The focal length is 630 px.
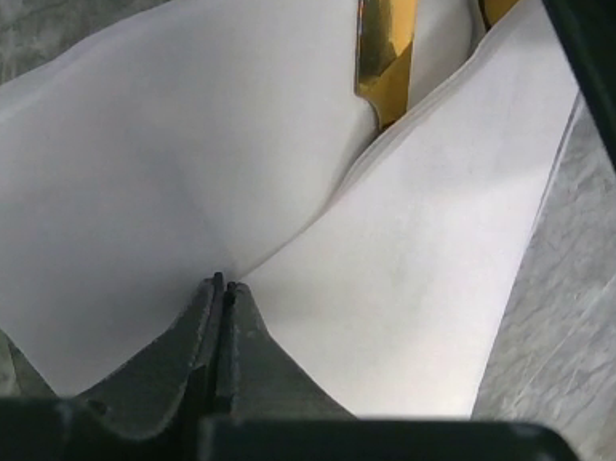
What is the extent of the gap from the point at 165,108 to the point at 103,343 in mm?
54

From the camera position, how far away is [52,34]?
11.1cm

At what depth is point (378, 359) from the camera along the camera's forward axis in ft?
0.594

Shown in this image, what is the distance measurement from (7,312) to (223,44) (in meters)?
0.071

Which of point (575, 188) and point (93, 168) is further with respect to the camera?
point (575, 188)

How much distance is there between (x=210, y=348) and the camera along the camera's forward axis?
0.334 ft

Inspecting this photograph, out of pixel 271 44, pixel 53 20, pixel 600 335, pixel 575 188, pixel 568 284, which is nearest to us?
pixel 53 20

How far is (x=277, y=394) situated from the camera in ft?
0.272

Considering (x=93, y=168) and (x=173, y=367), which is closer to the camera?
(x=173, y=367)

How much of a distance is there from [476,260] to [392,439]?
15.5cm

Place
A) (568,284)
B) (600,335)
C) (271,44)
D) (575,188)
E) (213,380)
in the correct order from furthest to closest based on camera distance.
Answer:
(600,335) > (568,284) > (575,188) > (271,44) > (213,380)

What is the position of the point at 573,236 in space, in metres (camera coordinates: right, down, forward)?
(0.100, 0.002, 0.245)

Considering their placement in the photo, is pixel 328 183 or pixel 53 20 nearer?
pixel 53 20

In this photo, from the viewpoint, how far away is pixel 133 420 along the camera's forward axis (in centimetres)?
7.0

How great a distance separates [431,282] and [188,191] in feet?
0.252

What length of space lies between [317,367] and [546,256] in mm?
111

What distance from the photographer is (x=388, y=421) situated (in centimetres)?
3.4

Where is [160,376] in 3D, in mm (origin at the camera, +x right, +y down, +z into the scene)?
(-21, 21, 87)

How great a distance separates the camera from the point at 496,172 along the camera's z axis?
6.81 inches

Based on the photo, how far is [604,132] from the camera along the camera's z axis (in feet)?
0.312

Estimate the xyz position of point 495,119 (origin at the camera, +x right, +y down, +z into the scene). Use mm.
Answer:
(48, -29, 165)

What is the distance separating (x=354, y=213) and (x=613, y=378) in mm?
218

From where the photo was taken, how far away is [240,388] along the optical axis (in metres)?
0.084
